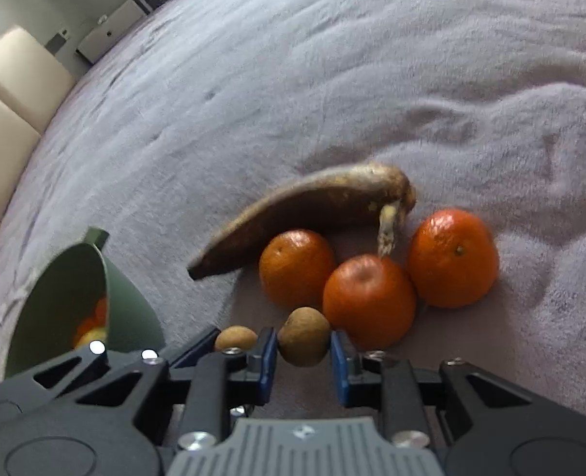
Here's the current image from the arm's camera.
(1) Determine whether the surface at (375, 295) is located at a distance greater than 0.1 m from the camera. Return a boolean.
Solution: True
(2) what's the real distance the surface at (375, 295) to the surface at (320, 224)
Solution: 0.067 m.
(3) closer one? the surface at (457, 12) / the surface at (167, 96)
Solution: The surface at (457, 12).
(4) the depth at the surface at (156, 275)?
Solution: 0.312 m.
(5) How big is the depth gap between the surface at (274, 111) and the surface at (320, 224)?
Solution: 0.121 m.
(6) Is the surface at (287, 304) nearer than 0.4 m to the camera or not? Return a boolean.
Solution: True
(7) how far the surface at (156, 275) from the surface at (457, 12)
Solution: 0.379 m.
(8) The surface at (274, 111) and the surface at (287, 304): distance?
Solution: 0.204 m.
